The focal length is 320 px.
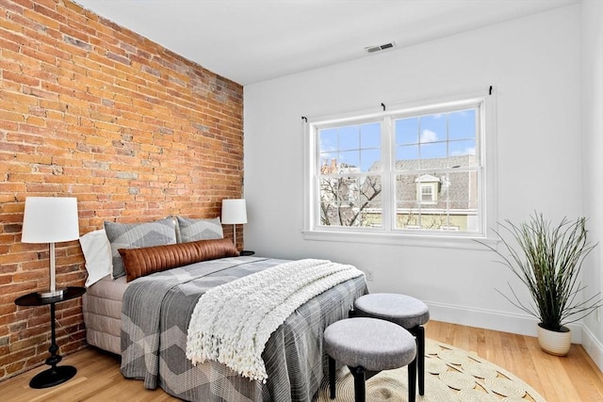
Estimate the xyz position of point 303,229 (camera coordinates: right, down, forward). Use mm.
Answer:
(30, 357, 4090)

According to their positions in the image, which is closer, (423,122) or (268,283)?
(268,283)

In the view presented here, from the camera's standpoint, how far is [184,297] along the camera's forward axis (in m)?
2.07

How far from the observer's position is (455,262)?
10.5ft

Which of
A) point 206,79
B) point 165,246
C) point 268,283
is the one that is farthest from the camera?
point 206,79

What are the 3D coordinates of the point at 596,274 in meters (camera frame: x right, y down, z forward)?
(2.21, 0.55, 2.42)

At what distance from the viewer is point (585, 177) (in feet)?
8.71

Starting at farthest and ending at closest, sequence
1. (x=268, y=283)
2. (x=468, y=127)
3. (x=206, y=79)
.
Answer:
(x=206, y=79) → (x=468, y=127) → (x=268, y=283)

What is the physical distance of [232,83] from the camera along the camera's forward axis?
4.41 metres

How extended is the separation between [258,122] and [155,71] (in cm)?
146

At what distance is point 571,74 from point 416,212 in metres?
1.77

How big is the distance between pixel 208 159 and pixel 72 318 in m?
2.15

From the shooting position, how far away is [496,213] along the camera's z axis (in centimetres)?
304

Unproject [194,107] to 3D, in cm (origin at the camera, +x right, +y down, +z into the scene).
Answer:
(-127, -111, 384)

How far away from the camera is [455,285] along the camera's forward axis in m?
3.21

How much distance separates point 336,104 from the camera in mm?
3873

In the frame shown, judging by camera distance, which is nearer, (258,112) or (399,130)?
(399,130)

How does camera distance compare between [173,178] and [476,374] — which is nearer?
[476,374]

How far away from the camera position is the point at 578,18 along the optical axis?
2.74 meters

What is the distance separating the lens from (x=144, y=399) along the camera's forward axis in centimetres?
200

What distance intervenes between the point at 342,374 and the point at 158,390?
122 centimetres

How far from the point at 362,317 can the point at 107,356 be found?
80.5 inches

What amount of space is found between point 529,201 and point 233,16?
3135 mm
